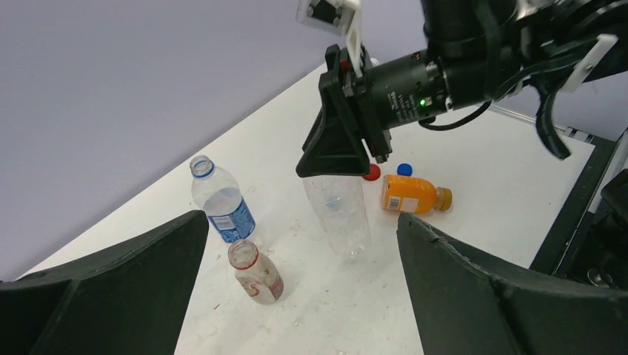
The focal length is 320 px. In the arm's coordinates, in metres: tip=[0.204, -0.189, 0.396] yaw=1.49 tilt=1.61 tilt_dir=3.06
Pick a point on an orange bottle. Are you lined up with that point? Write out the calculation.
Orange bottle: pixel (411, 195)
Where the gripper would land if lowered vertically: below the image
Offset right in the image ≈ 0.137 m
Offset up in the image ≈ 0.267 m
Image right, in the arm's axes = (cos(yaw), sin(yaw)) = (cos(1.49), sin(1.49)) = (0.081, 0.997)
Image up, in the arm's axes = (-sin(yaw), cos(yaw)) = (-0.997, 0.081)
Move = offset right * image right + offset up * image up = 0.137 * (0.081, 0.997) + 0.267 * (-0.997, 0.081) = (-0.255, 0.158) m
Target = tip + move = (0.204, -0.189) + (-0.255, 0.158) = (-0.051, -0.031) m
Length of the move = sqrt((-0.255)^2 + 0.158^2) = 0.300 m
Lined up (within 0.02 m)? 0.300 >= 0.02, so no
